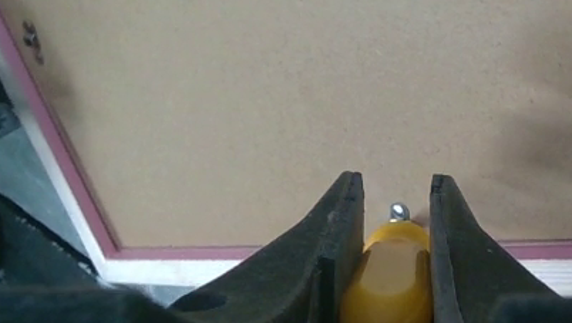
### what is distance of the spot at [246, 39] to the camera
9.5 in

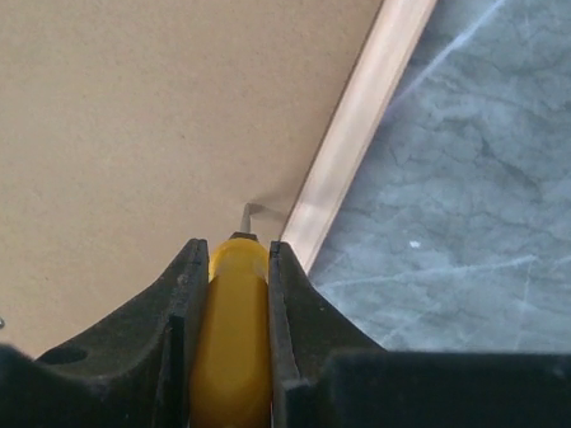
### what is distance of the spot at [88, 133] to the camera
9.1 in

